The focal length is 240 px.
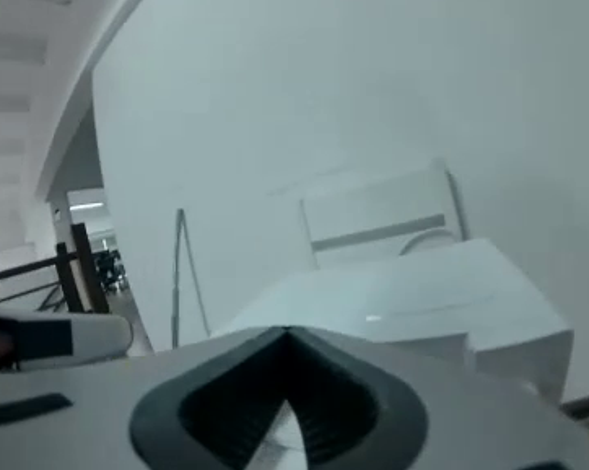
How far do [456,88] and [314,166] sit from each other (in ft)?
1.262

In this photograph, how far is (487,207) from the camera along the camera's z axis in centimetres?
45.3

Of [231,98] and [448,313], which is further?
[231,98]

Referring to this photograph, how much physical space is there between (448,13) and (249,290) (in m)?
0.959

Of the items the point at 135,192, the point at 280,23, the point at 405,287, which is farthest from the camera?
the point at 135,192

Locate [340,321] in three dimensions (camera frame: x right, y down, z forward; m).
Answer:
(0.064, 0.121, 0.337)

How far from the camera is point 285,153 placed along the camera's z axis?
651 millimetres

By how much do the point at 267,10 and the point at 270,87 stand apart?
9.87 inches

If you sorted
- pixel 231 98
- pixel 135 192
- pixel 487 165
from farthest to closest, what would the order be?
pixel 135 192 → pixel 231 98 → pixel 487 165

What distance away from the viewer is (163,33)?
29.60 inches

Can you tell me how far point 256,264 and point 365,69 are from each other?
642 millimetres

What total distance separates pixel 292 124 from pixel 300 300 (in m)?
0.451

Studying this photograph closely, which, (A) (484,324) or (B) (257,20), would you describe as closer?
(A) (484,324)

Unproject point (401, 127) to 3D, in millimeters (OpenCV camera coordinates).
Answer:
(244, -238, 495)

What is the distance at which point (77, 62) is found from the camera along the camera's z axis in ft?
3.582

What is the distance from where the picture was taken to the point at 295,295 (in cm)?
48.5

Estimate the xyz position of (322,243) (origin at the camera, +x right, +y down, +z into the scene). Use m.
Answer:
(0.074, 0.022, 0.636)

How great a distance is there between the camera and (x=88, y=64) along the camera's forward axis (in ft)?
3.429

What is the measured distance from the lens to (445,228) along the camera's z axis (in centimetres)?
48.6

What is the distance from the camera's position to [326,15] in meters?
0.482

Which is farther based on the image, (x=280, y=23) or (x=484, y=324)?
(x=280, y=23)

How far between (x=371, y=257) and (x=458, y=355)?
35.2 cm

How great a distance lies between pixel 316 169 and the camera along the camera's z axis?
2.036ft
